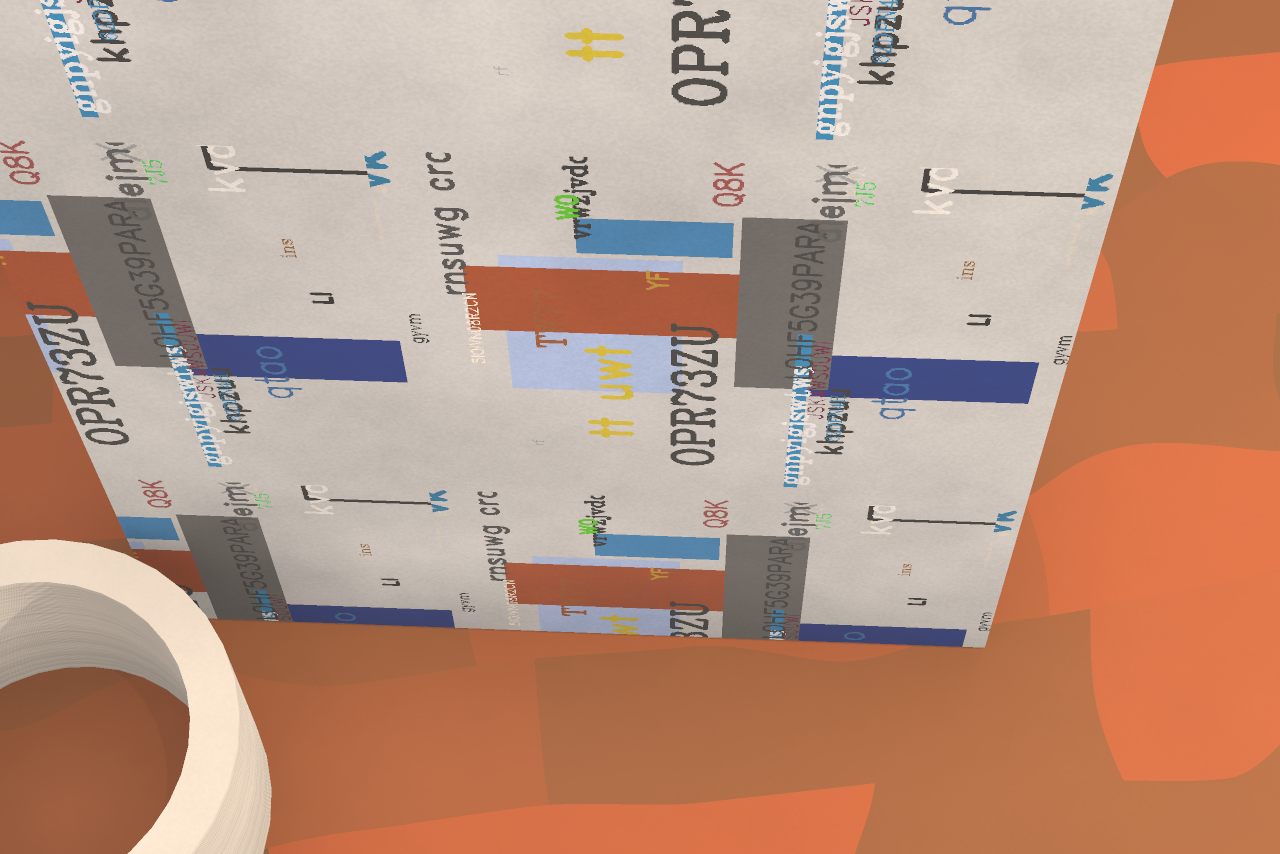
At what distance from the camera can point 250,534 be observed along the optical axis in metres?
0.53

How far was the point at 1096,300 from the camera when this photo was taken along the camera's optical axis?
61.6 centimetres

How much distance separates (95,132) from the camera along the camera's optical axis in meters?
0.40

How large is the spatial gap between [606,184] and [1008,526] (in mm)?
151

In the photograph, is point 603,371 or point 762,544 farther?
point 762,544

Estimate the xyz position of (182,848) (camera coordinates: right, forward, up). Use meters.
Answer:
(-0.098, 0.493, -0.090)

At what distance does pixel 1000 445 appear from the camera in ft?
1.57

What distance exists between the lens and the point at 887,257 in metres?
0.42

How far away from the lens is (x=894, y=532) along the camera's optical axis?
0.51 meters

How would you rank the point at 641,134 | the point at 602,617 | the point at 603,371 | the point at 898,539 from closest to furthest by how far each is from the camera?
the point at 641,134, the point at 603,371, the point at 898,539, the point at 602,617

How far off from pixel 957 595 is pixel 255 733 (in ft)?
0.55

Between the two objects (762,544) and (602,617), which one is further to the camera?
(602,617)

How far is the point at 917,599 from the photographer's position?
0.54 metres

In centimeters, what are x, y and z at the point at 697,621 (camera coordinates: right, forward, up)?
(1.4, 56.0, -4.7)

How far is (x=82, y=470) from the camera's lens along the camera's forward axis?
1.948 feet

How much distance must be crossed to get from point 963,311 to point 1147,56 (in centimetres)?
7.9

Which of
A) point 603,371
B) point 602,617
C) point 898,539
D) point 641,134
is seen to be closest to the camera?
point 641,134

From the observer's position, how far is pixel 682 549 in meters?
0.53

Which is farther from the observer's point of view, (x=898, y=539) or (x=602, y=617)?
(x=602, y=617)

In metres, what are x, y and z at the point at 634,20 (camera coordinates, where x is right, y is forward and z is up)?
(-0.001, 0.365, 0.064)

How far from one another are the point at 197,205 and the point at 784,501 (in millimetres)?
153

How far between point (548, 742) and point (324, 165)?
0.20 m

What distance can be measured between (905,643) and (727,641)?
0.04 metres
